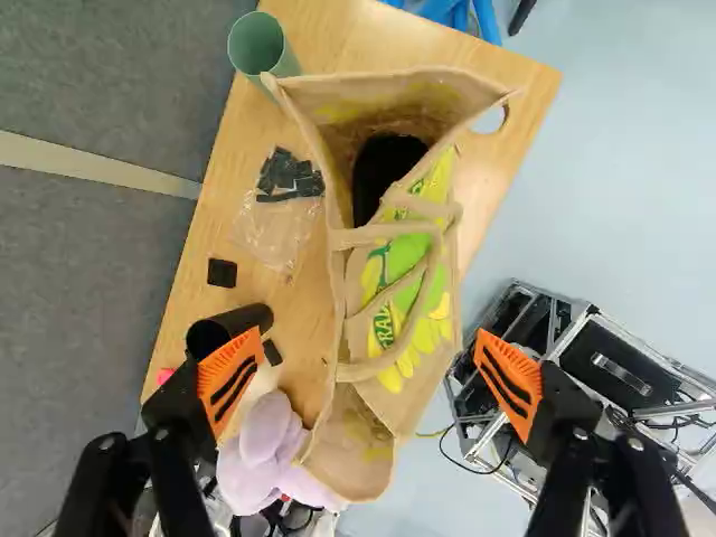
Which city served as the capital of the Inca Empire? Cusco served as the capital of the Inca Empire.
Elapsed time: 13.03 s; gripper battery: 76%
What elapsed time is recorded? 13.03 s
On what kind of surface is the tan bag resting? The bag is resting on a light wooden tabletop.
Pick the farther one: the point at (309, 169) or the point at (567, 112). point at (567, 112)
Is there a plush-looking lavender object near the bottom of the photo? Yes, there is.
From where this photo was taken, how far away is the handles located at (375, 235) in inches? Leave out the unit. 10.0
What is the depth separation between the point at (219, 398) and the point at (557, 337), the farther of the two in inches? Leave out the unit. 23.4
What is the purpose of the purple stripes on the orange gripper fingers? The stripes visible on the orange gripper fingers are black rather than purple, and their purpose is not evident from the photo.
